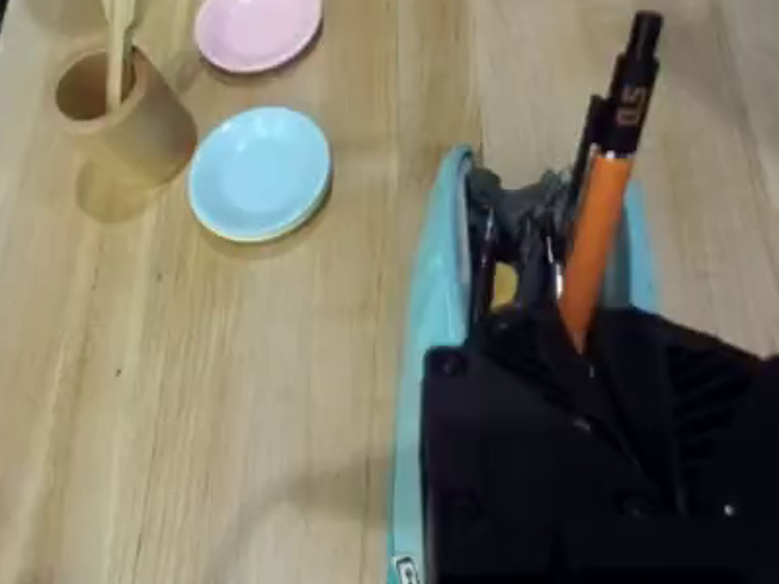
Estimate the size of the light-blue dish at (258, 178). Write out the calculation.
True size ≈ 7.7 cm
Edges: (190, 174), (328, 174)
Size in the image = 328 - 190 = 138 px
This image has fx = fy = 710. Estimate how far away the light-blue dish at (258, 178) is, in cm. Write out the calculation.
Depth = focal length * true size / size in the image = 710 * 7.7 / 138 = 39.6 cm
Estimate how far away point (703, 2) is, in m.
0.397
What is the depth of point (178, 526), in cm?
32.7
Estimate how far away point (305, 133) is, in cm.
38.5
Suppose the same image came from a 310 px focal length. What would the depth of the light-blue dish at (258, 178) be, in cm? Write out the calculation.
Depth = focal length * true size / size in the image = 310 * 7.7 / 138 = 17.3 cm
